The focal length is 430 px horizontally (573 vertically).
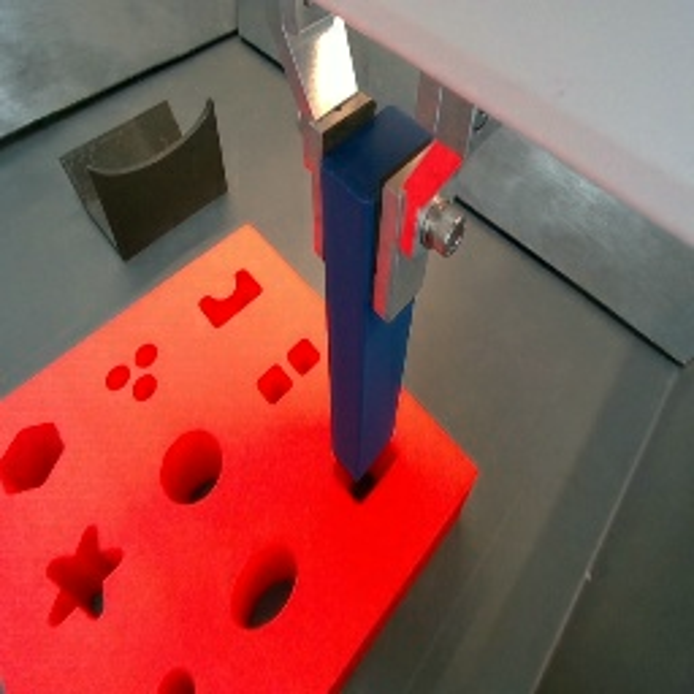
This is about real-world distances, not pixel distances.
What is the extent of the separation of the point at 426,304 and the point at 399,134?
10.06 inches

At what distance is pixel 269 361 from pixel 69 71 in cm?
44.5

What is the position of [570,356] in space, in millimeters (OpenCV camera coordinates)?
(193, 4, 352)

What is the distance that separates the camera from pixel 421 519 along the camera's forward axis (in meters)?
0.234

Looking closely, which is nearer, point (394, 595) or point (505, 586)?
point (394, 595)

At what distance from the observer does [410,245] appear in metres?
0.115

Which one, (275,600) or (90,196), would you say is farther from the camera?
(90,196)

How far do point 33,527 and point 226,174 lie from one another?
321 mm

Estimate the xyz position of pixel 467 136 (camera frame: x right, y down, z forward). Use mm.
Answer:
(29, -36, 96)

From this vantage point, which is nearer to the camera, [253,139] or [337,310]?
[337,310]

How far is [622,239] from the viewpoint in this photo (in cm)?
36.5

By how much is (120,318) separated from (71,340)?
0.090 meters

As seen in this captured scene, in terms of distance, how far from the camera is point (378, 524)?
0.232 m

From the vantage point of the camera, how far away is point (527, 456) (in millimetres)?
307

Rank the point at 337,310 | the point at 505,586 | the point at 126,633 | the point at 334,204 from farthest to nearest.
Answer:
the point at 505,586 > the point at 126,633 > the point at 337,310 > the point at 334,204

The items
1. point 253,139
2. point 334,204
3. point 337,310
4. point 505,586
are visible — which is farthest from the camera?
point 253,139

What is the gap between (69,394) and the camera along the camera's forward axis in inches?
10.54

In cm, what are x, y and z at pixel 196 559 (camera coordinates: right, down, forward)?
(-7.5, 8.3, 22.2)

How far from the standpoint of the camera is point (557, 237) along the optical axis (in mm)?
393

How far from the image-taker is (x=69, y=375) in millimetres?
274

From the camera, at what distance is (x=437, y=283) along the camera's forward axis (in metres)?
0.389

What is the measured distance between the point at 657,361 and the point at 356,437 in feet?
0.974

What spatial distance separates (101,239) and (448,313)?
33.5 cm
